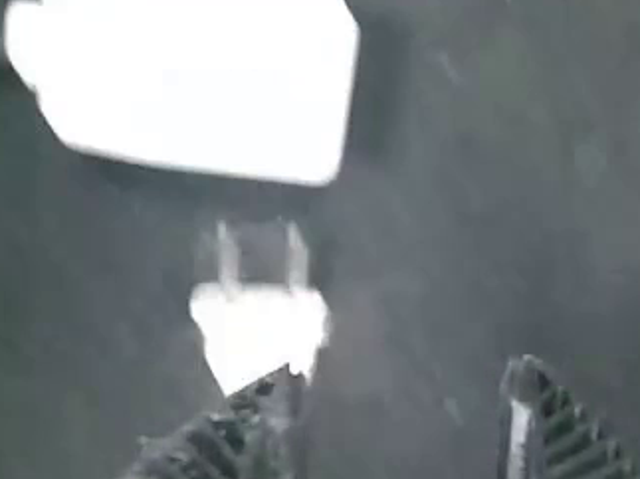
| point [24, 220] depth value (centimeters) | 17.6 |
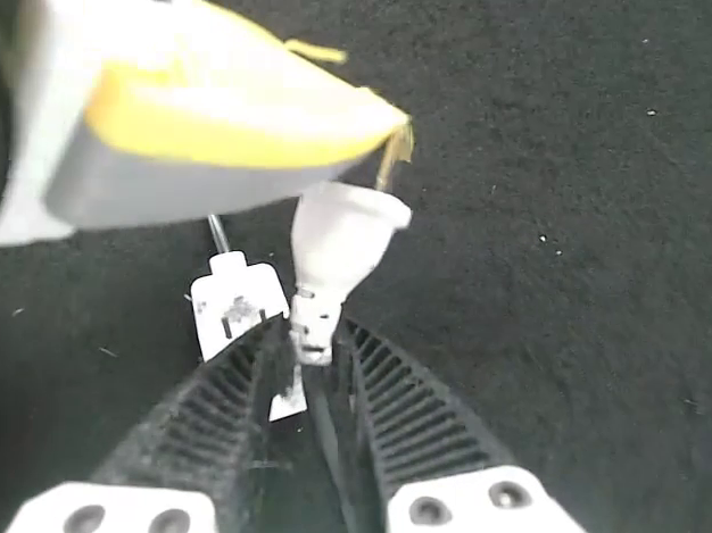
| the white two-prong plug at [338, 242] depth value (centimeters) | 11.2 |
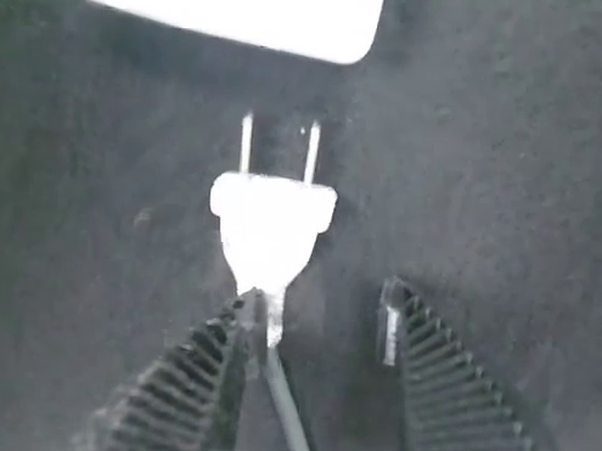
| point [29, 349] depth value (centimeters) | 13.0 |
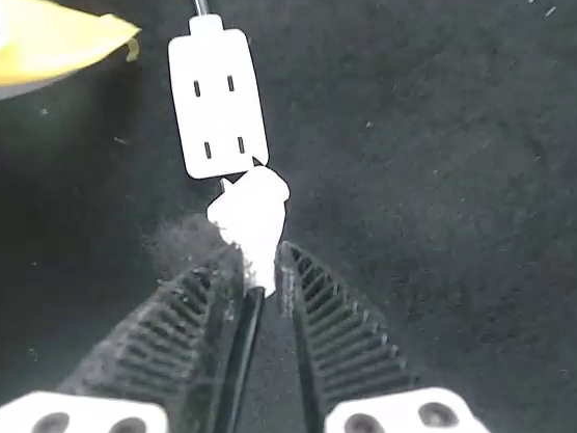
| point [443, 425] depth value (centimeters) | 7.7 |
